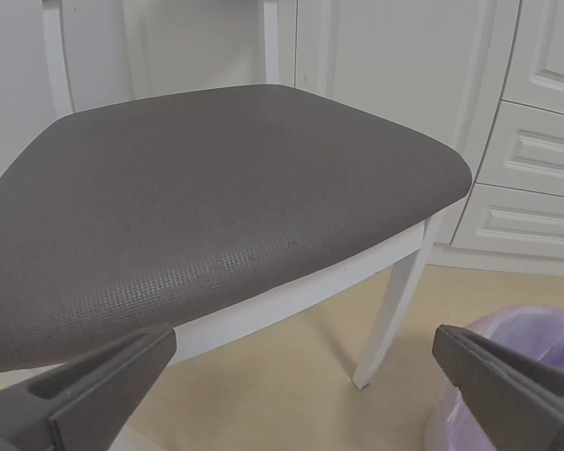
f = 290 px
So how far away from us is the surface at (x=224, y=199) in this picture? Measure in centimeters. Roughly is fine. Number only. 15
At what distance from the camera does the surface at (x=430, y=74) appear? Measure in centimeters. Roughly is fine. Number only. 43
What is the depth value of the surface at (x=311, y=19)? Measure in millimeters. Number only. 424
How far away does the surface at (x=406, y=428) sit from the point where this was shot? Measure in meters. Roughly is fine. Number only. 0.41
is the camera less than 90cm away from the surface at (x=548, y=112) yep
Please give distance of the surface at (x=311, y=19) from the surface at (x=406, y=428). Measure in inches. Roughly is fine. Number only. 29
